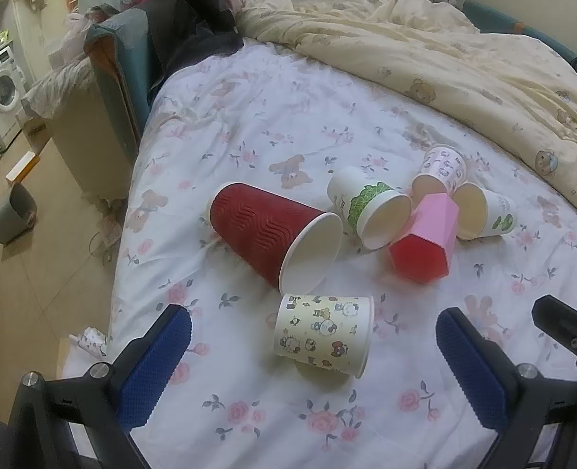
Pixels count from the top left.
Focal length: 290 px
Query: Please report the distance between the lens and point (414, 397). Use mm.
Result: 213 mm
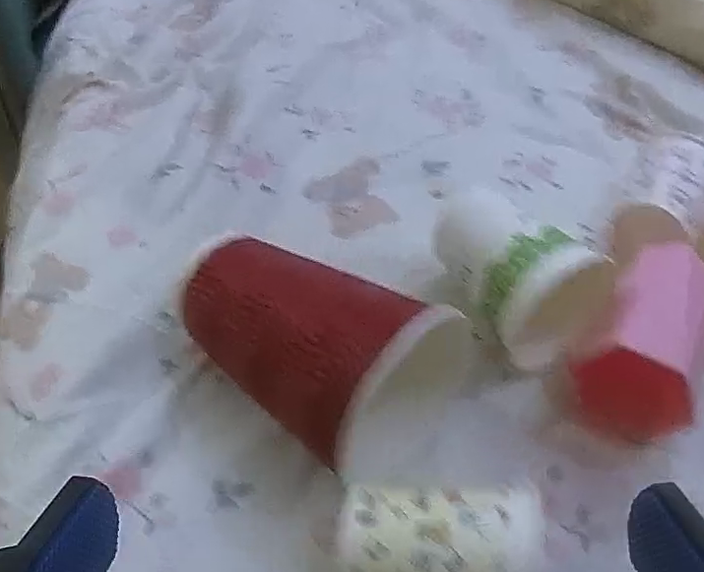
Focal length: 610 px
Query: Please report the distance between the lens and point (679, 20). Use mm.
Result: 456 mm
